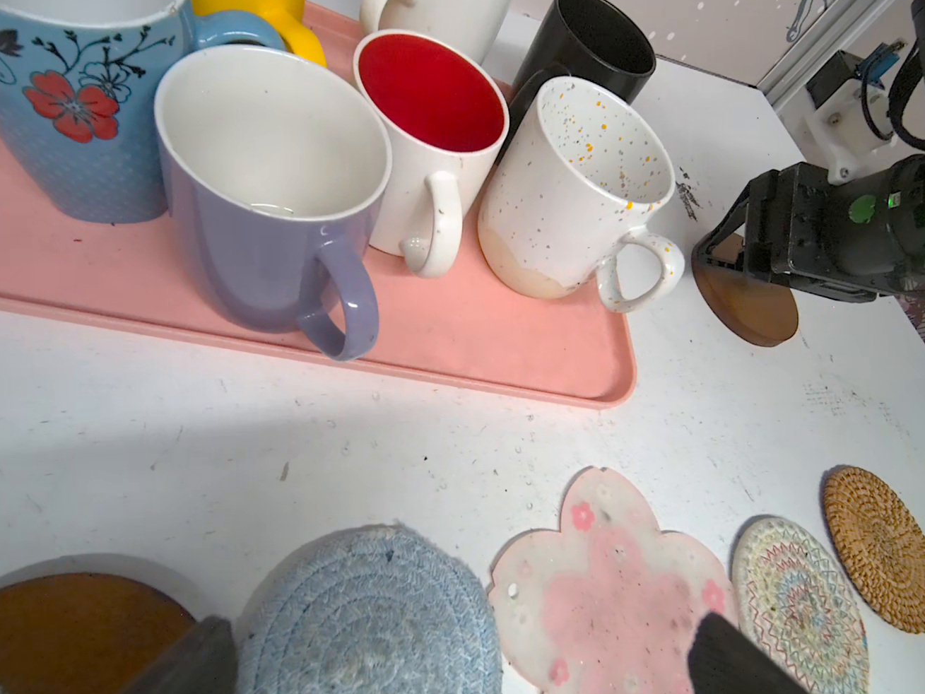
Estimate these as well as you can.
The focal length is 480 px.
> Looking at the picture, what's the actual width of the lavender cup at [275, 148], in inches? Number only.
3.1
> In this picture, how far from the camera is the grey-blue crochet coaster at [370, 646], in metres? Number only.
0.195
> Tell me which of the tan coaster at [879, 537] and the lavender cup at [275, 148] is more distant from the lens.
tan coaster
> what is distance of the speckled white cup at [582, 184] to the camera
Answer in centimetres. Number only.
23.4
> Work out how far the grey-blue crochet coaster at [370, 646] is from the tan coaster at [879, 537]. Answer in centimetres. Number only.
37.7
